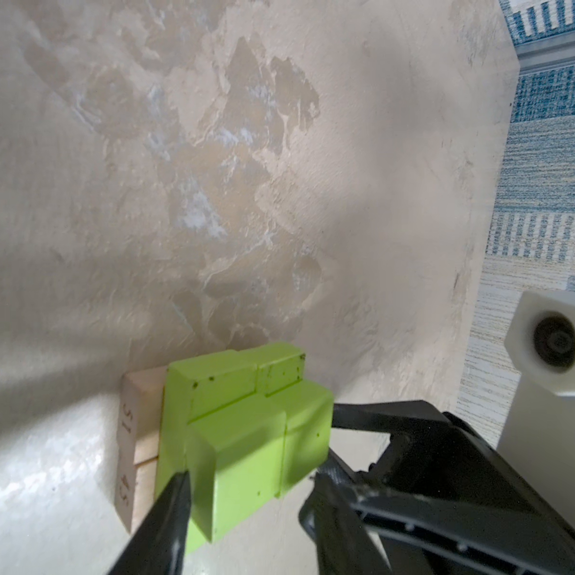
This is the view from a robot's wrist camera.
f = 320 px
Prompt: In the approach direction, what's the distance between the fingertips and the lime-green cube seen at (x=307, y=402)? (Unit: cm) Digits only.
Response: 2.9

Prompt: Is the lime-green cube seen at (x=307, y=402) within 0.99 centimeters of the gripper's line of approach? (Y/N)
Response: N

